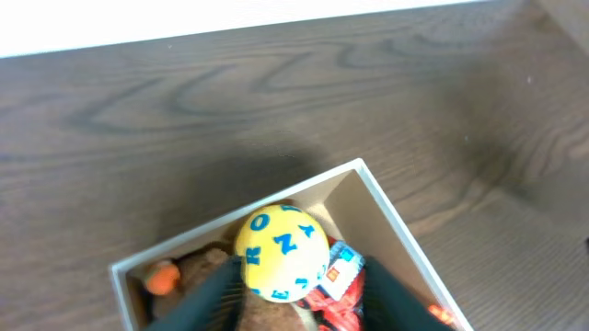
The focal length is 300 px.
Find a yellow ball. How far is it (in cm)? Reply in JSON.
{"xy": [281, 244], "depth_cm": 19.5}
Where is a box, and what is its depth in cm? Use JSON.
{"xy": [340, 196], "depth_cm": 27.4}
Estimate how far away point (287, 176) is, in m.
0.333
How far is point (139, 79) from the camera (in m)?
0.337
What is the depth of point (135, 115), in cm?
31.8
